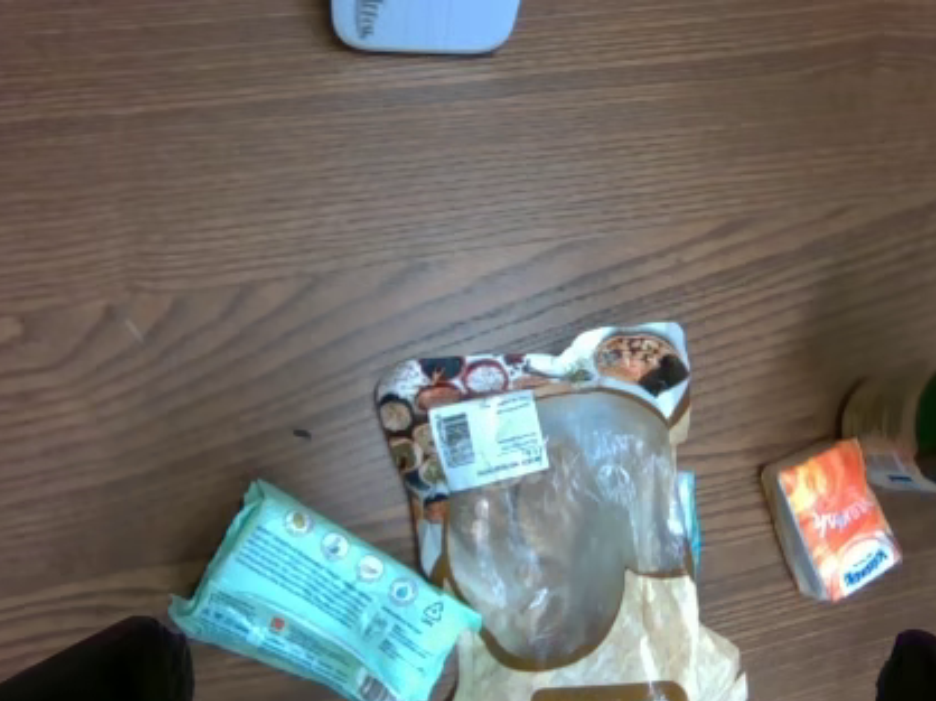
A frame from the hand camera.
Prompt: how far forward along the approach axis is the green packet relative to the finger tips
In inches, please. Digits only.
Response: 7.1

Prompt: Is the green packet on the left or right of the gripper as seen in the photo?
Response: left

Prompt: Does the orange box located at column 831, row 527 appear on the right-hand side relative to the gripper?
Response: yep

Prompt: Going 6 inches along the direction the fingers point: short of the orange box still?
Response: yep

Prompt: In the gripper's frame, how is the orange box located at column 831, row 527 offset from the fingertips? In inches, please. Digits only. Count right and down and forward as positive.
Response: [6.3, 6.0, 9.6]

